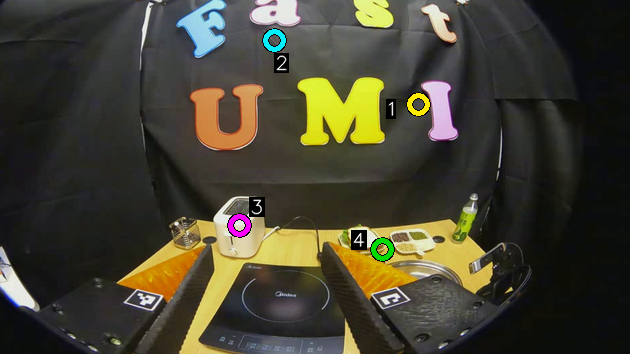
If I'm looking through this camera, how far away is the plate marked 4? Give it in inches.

about 25.1 inches

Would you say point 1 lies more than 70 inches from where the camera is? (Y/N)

N

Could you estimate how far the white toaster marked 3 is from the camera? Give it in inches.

about 21.6 inches

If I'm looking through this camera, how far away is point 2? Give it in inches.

about 28.2 inches

